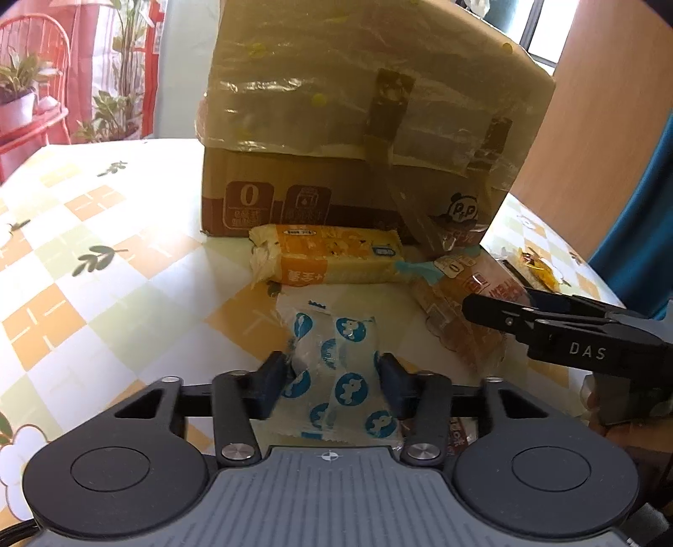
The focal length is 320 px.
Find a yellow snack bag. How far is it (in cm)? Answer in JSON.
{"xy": [288, 253], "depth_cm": 20.3}
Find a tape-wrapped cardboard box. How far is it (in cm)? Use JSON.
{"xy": [286, 107], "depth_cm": 17.2}
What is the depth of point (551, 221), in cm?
53.4
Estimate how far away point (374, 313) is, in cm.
21.8
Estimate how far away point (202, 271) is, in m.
0.207
